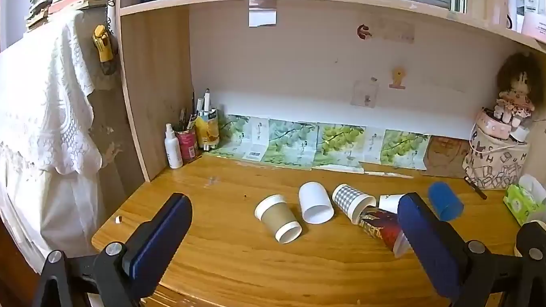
Q: Please say whether the white cup at <315, 203> is too wide for gripper fingers that open to 9 centimeters. Return a boolean.
A: false
Q: Does the blue cup at <444, 200> appear to the left or to the right of the brown paper cup at <277, 218> in the frame?
A: right
Q: Which side is the checked cup at <352, 202> on compared to the blue cup at <444, 200> in the image, right or left?
A: left
